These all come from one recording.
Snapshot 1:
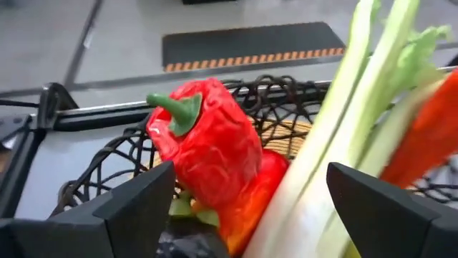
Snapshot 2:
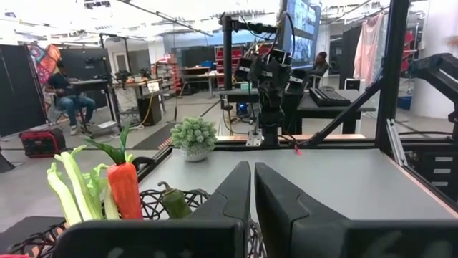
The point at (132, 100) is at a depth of 4.586 meters.
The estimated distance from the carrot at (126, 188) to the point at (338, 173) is 0.434 meters.
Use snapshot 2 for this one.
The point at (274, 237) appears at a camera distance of 0.072 meters.
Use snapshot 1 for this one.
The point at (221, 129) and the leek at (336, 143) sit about 0.087 meters from each other.
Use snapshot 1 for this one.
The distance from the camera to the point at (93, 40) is 1.878 meters.
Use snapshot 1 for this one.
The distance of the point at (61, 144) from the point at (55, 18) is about 2.477 meters.
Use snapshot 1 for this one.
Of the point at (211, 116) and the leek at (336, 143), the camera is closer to the point at (211, 116).
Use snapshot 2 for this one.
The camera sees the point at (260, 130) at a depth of 0.804 meters.
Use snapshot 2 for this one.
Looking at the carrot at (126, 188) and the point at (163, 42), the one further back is the point at (163, 42).
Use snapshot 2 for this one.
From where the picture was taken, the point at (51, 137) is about 3.115 meters away.
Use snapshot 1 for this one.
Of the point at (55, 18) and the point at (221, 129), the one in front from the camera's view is the point at (221, 129).
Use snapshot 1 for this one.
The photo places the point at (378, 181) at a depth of 0.082 meters.
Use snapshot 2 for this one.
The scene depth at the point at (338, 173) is 0.518 meters.
